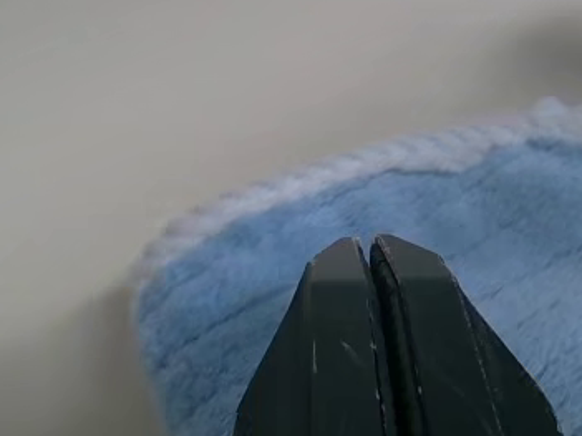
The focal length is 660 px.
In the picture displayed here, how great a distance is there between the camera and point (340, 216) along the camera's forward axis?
5.42 inches

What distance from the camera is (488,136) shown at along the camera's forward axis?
159mm

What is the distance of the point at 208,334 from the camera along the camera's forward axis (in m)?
0.118

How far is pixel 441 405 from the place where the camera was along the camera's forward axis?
2.46 inches

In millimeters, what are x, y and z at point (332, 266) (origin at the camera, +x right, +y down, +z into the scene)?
(5, 6, 81)

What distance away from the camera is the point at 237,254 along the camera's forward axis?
132 millimetres

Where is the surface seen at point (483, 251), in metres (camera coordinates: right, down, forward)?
(0.042, 0.007, 0.140)

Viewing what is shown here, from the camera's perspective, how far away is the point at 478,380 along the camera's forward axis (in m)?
0.065

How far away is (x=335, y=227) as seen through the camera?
13.4 centimetres

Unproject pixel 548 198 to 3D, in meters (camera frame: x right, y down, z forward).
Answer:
(0.059, -0.005, 0.148)

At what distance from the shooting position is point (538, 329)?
127 mm

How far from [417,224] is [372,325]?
7.2 centimetres

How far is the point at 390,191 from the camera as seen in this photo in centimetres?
14.5

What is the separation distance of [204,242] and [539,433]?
86 mm

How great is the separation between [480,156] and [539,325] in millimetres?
44
